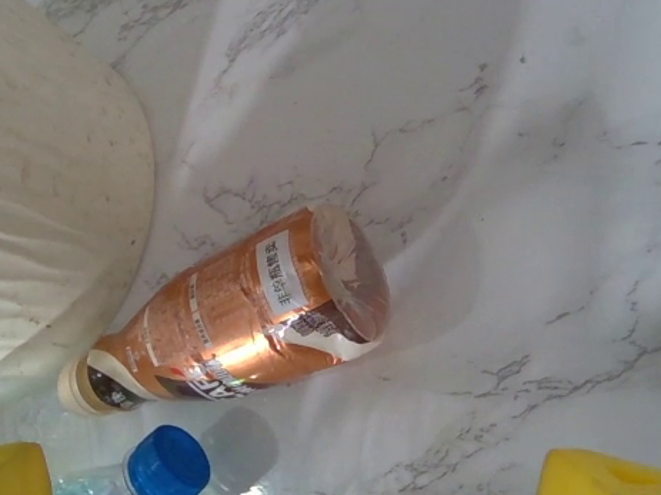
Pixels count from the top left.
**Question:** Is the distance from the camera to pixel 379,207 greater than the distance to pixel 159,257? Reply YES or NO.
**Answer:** NO

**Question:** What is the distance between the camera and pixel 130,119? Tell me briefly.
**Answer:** I'd estimate 29.8 centimeters.

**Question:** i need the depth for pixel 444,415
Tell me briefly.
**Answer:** Estimated at 22.0 centimeters.

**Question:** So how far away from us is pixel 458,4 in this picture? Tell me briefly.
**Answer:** 25.6 centimeters, roughly.

